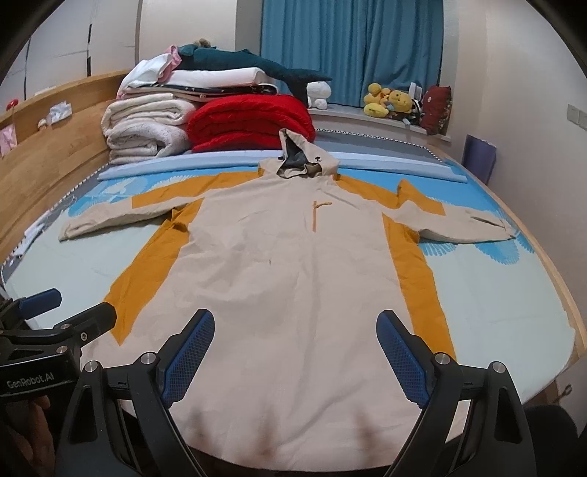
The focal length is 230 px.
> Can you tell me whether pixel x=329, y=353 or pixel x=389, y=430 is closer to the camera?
pixel x=389, y=430
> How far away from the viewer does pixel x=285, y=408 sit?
0.226 m, roughly.
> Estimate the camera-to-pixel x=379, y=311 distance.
Somewhere near 0.342 m.
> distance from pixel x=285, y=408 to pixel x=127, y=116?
1.395 m
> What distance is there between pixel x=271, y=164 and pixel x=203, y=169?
0.310 m or so.
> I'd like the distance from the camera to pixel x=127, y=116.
Looks like 0.816 m.
